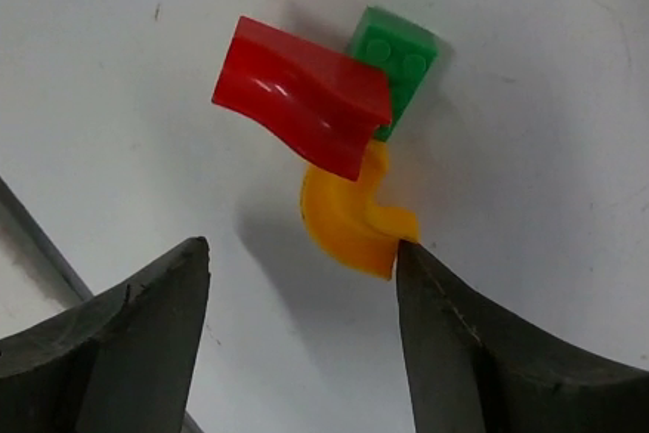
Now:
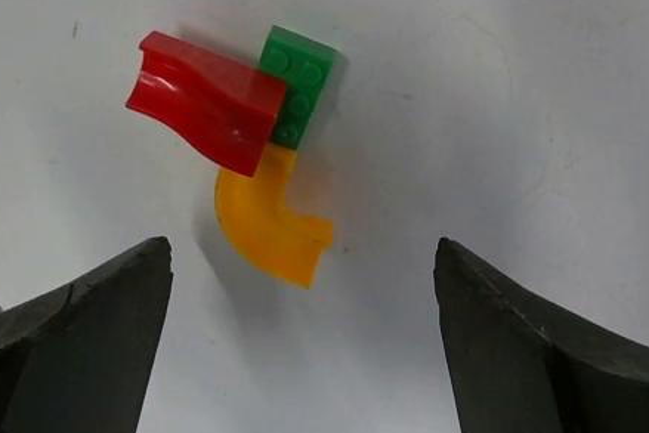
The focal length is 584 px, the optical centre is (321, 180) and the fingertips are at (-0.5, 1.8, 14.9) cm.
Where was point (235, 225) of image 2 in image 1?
[319, 220]
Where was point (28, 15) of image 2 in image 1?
out of view
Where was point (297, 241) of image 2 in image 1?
[381, 236]
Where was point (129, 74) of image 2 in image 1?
[211, 58]
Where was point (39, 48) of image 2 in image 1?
[122, 31]
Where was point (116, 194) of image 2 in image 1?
[196, 180]
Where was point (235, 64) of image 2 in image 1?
[328, 52]
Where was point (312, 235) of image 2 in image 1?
[397, 229]
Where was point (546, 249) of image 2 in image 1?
out of view
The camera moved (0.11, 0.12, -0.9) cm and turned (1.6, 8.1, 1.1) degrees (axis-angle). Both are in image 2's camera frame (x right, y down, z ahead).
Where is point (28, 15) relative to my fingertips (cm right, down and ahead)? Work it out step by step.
In image 1: out of view, so can't triangulate
Depth by eye ≈ 13.7 cm
Right of the camera = (x - centre x) × depth / focal length = (28 - 321) × 13.7 / 584 = -6.9 cm
Down from the camera = (y - centre y) × depth / focal length = (15 - 180) × 13.7 / 584 = -3.9 cm
From the fingertips = (right, down, depth) - fingertips = (-6.9, -3.9, 13.7) - (-0.5, 1.8, 14.9) = (-6.4, -5.7, -1.2) cm
Between the fingers? no
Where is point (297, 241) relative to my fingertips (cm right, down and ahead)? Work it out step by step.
In image 1: (381, 236)
Lens distortion: small, but the point shifts too little to triangulate reliably
Depth by eye ≈ 15.4 cm
Right of the camera = (x - centre x) × depth / focal length = (297 - 321) × 15.4 / 584 = -0.6 cm
Down from the camera = (y - centre y) × depth / focal length = (241 - 180) × 15.4 / 584 = 1.6 cm
From the fingertips = (right, down, depth) - fingertips = (-0.6, 1.6, 15.4) - (-0.5, 1.8, 14.9) = (-0.1, -0.2, 0.5) cm
Between the fingers? yes
